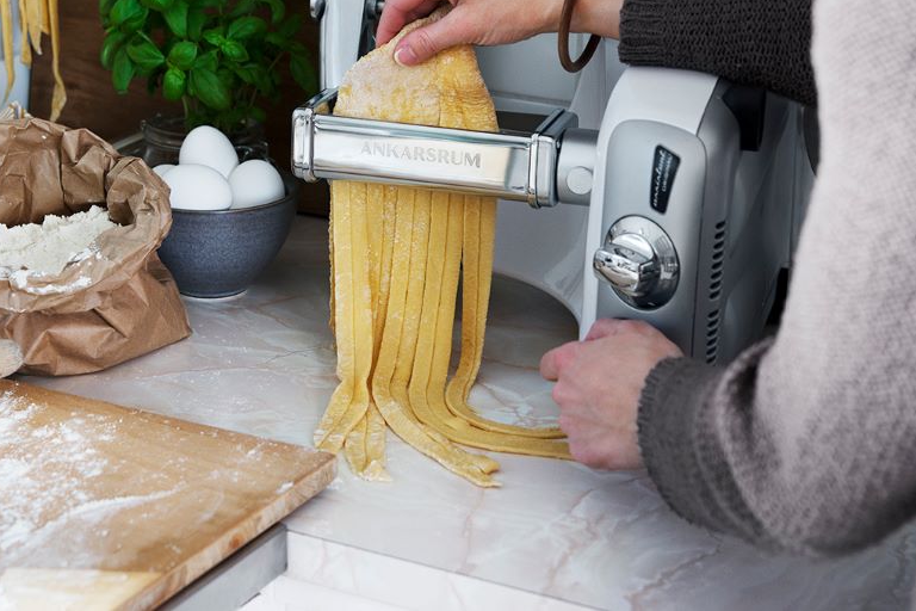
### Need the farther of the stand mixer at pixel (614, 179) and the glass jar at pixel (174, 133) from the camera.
The glass jar

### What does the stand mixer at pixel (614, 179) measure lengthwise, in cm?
About 33.9 centimetres

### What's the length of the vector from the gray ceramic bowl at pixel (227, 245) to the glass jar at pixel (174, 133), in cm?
About 14.8 centimetres

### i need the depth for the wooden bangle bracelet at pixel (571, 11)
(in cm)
About 159.9 centimetres

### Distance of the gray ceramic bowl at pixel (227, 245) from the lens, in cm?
About 175.1 centimetres

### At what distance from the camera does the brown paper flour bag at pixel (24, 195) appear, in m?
About 1.759 metres

